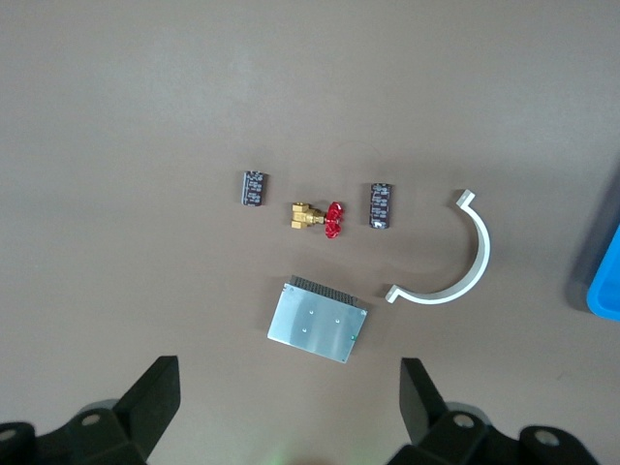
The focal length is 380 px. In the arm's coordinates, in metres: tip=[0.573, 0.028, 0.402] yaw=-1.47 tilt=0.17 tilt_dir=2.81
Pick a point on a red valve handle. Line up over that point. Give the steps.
Red valve handle: at (334, 213)
Where the gripper would land: (324, 216)
Gap right in the picture ≈ 0.014 m
Gap up in the picture ≈ 0.006 m
Picture right, in the arm's axes = (cos(yaw), sin(yaw)) = (cos(-1.47), sin(-1.47)) = (0.101, -0.995)
Picture up, in the arm's axes = (-sin(yaw), cos(yaw)) = (0.995, 0.101)
Move = gap right · picture right + gap up · picture up = 0.014 · (0.101, -0.995) + 0.006 · (0.995, 0.101) = (0.007, -0.013) m
Goal = tip + move = (0.573, 0.028) + (0.007, -0.013) = (0.580, 0.015) m
Length of the move = √(0.007² + (-0.013)²) = 0.015 m
Lined up already (within 0.02 m)? 0.015 < 0.02, so yes
